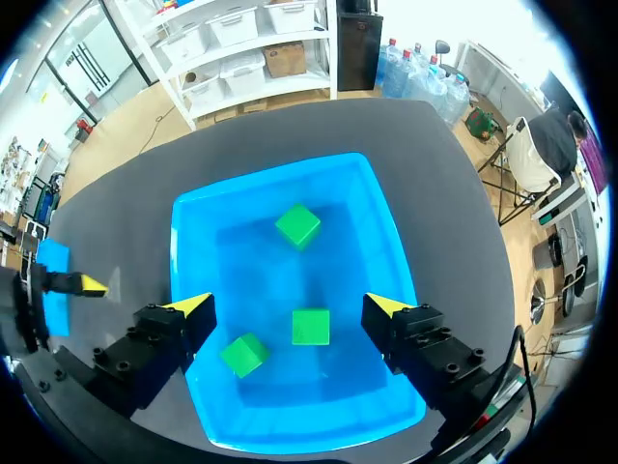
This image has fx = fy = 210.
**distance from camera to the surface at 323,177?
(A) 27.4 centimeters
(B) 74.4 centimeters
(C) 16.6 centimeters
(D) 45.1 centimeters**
(C) 16.6 centimeters

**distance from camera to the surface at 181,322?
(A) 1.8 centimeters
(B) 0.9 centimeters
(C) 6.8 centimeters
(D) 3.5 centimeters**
(C) 6.8 centimeters

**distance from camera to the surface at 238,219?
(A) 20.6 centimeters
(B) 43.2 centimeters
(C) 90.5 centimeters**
(A) 20.6 centimeters

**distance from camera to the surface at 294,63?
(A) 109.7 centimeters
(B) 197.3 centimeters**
(A) 109.7 centimeters

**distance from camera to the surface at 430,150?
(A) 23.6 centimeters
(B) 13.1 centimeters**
(A) 23.6 centimeters

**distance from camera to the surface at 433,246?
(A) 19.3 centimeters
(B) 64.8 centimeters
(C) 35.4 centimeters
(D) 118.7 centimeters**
(A) 19.3 centimeters

